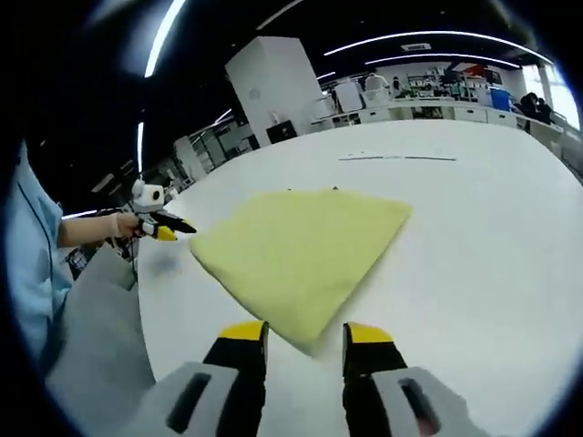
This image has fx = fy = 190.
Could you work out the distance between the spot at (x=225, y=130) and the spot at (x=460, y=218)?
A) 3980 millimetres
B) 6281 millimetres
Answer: B)
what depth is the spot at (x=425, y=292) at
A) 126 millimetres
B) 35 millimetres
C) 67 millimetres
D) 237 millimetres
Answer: A)
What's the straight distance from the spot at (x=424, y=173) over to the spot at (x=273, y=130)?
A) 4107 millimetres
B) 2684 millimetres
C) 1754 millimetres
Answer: B)
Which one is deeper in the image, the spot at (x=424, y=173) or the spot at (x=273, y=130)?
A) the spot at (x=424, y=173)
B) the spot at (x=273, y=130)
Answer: B)
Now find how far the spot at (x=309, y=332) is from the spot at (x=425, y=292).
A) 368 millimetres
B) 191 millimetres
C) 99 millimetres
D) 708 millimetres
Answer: C)
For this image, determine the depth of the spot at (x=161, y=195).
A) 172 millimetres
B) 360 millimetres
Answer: B)
